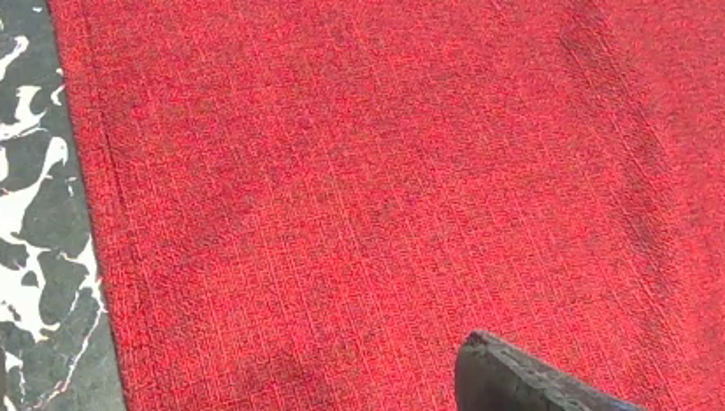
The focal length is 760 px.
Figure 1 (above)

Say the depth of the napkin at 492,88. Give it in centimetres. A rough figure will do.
25 cm
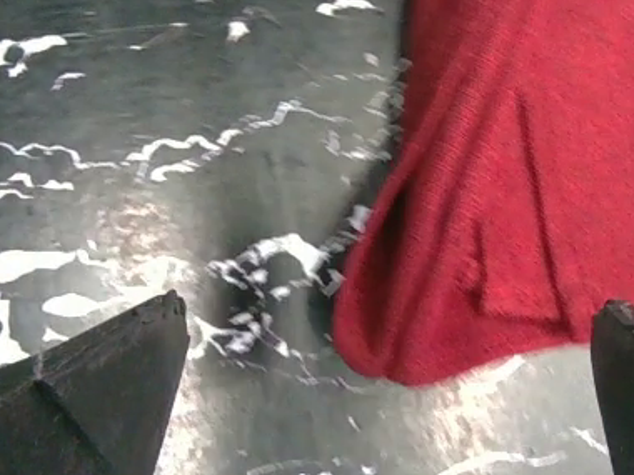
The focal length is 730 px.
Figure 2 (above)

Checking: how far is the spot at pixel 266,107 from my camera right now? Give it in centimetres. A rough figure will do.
23 cm
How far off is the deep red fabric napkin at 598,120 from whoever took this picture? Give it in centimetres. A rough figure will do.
22 cm
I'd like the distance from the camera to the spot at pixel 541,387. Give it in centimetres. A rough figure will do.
24 cm
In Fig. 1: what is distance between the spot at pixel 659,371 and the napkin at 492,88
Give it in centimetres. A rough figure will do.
10 cm
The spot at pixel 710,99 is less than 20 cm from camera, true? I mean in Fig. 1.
No
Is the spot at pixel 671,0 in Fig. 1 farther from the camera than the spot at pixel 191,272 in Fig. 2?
Yes
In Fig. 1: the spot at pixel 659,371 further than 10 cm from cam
Yes
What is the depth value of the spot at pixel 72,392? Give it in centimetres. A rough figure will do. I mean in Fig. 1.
17 cm
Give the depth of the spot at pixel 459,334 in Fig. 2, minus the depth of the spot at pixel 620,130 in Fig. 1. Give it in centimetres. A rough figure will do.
-4 cm
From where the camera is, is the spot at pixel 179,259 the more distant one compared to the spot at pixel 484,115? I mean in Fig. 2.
Yes
